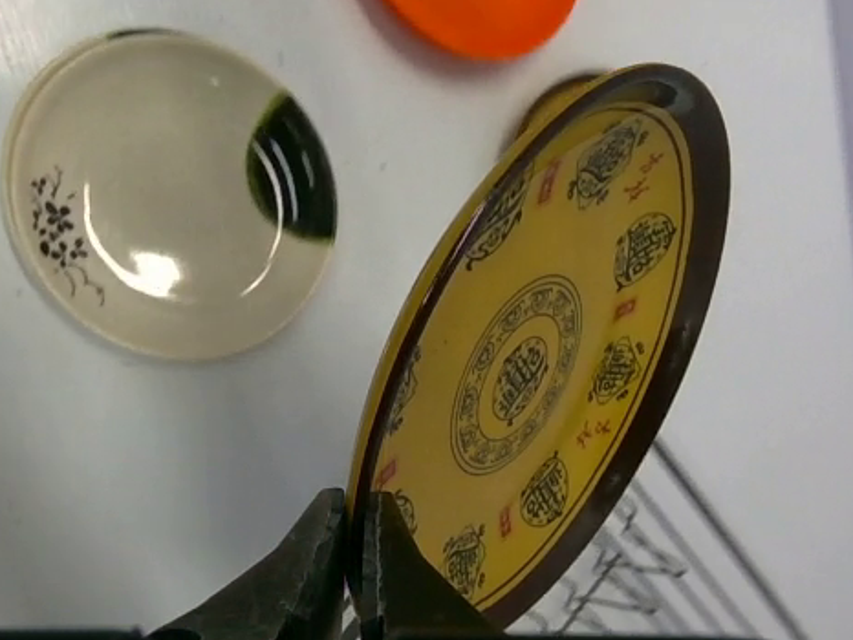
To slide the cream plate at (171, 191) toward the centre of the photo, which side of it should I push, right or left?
left
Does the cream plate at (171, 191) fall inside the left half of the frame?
yes
